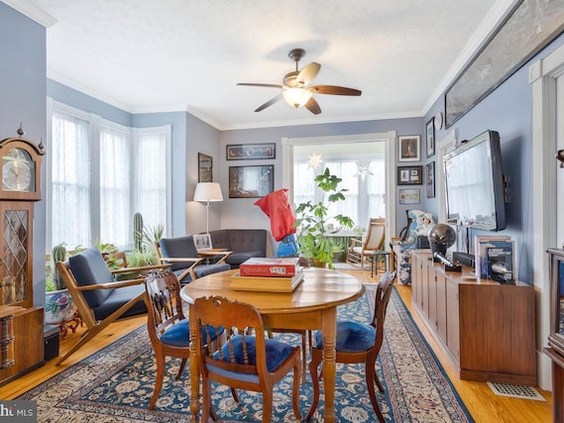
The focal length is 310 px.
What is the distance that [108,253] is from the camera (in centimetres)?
391

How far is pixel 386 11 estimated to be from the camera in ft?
8.13

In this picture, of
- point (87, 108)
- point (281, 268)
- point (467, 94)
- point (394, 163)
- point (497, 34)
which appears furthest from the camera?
point (394, 163)

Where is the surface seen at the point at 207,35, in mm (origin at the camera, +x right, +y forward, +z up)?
(-673, 2834, 1599)

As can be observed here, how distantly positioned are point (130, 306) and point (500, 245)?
2888mm

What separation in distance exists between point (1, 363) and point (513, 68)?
3.83m

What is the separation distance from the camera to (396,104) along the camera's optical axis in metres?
4.82

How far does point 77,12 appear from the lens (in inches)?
98.8

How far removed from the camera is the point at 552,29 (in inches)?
73.1

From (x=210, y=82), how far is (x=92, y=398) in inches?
136

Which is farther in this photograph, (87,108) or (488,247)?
(87,108)

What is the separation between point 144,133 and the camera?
494cm

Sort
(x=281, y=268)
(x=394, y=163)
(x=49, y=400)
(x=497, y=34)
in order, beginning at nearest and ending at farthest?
(x=281, y=268) → (x=49, y=400) → (x=497, y=34) → (x=394, y=163)

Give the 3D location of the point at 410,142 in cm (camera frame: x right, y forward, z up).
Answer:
(216, 519, 116)

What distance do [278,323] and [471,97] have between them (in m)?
3.01

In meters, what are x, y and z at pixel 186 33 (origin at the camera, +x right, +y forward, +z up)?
(-0.85, 2.79, 1.59)

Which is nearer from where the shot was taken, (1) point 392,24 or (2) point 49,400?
(2) point 49,400

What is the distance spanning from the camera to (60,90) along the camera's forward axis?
12.3ft

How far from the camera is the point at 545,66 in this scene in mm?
1911

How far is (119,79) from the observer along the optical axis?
384 cm

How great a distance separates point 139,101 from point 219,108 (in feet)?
3.86

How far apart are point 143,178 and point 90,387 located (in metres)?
3.46
